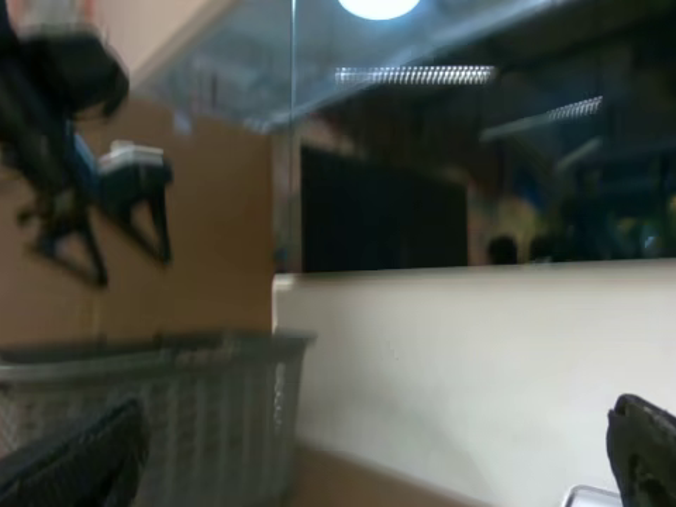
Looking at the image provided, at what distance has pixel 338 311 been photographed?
3.371 feet

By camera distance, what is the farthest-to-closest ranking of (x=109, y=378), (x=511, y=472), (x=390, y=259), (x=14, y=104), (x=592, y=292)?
(x=390, y=259), (x=511, y=472), (x=592, y=292), (x=109, y=378), (x=14, y=104)

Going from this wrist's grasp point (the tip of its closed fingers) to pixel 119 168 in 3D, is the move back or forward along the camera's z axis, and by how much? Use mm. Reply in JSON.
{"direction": "forward", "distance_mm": 342}

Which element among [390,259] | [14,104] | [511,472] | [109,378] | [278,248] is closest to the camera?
[14,104]

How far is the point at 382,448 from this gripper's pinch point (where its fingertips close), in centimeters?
88.6

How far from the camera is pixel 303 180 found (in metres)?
1.253

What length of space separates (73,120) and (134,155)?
2.24 inches

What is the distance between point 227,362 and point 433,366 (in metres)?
0.376

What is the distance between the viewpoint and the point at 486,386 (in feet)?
2.417

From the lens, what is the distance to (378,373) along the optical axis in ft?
3.036

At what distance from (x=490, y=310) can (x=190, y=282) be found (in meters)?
0.656

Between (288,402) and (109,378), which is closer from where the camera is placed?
(109,378)

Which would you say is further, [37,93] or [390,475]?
[390,475]

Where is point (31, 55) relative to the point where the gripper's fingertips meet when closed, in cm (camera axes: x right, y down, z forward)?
(-26.8, -20.4, 31.4)

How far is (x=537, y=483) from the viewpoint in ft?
2.171

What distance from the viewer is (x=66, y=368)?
520mm

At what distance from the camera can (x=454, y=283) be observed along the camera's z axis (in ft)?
2.618

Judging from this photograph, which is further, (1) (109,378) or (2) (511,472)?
(2) (511,472)

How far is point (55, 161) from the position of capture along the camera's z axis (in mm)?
404

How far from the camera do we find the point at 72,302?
89.8cm

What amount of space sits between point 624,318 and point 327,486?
1.863 feet

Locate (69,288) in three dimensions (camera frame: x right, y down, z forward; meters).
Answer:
(-0.502, 0.065, 0.897)

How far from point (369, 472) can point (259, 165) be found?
75.3cm

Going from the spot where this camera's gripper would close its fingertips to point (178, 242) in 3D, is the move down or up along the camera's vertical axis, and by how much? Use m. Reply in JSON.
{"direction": "up", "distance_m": 0.058}

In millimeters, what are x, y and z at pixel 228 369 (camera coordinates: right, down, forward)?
(-148, 160, 643)

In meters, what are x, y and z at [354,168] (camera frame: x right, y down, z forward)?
(0.053, -0.260, 1.395)

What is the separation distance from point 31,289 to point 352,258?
774 mm
